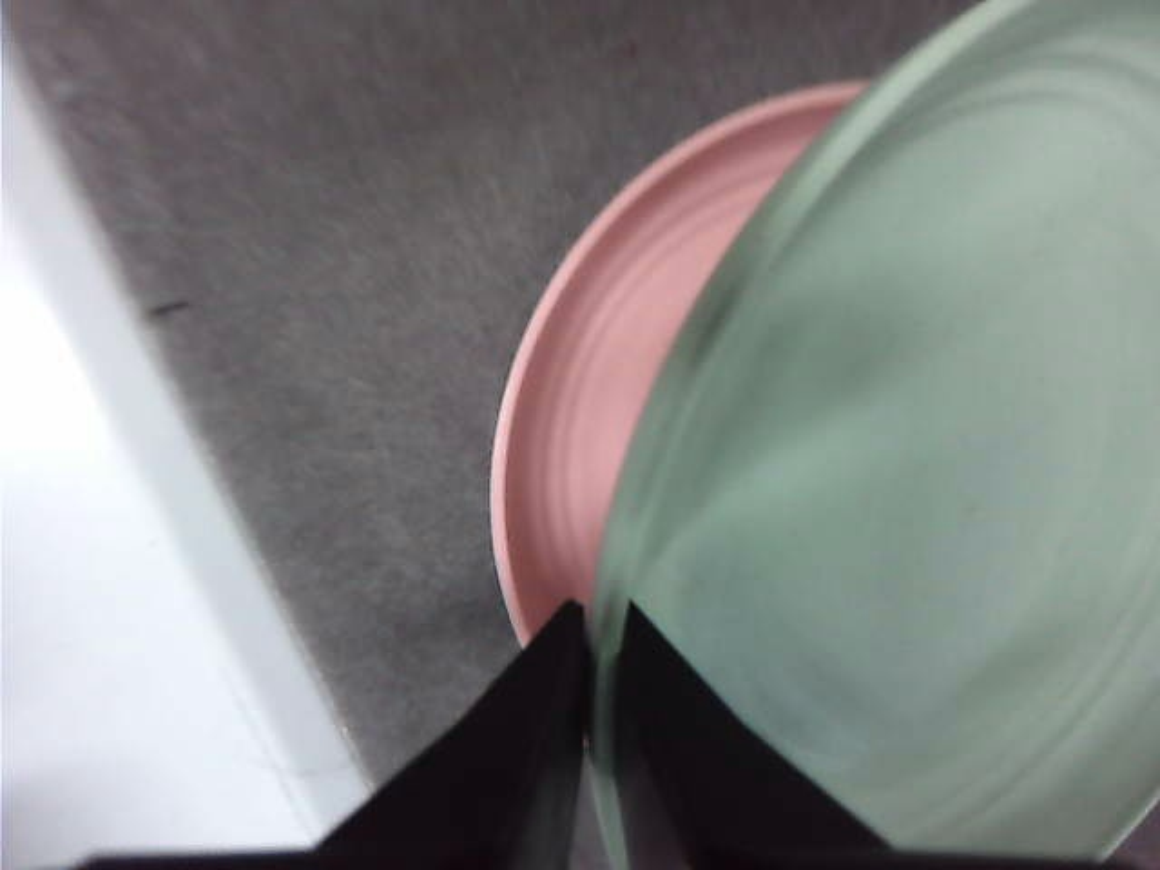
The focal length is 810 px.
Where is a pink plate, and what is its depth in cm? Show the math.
Position in the image: (613, 307)
Edges: (498, 577), (745, 109)
Span in the image = √((745 − 498)² + (577 − 109)²) = 529 px
Real span ≈ 12.8 cm
Depth = focal length × real span / span in the image = 810 × 12.8 / 529 = 19.6 cm
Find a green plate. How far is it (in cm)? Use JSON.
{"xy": [883, 521], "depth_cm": 15.9}
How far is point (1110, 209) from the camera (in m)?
0.148
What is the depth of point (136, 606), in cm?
21.2
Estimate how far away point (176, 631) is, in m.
0.214
